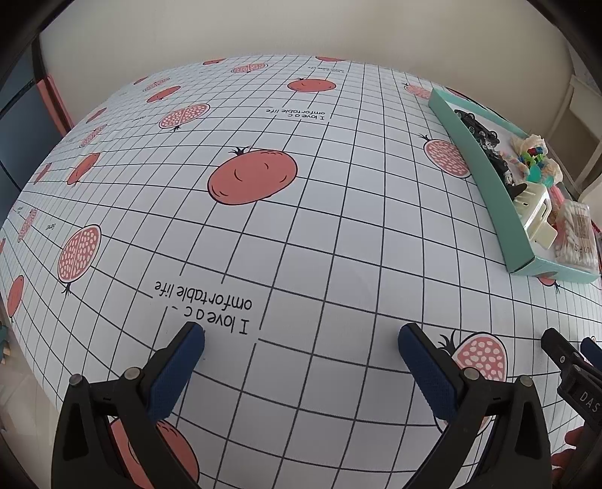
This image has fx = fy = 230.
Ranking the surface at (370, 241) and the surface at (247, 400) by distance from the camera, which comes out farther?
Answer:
Probably the surface at (370, 241).
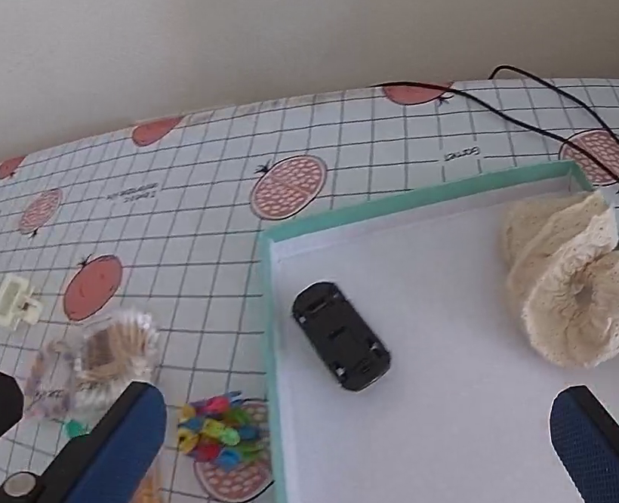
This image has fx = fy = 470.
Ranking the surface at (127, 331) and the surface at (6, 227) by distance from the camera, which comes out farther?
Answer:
Probably the surface at (6, 227).
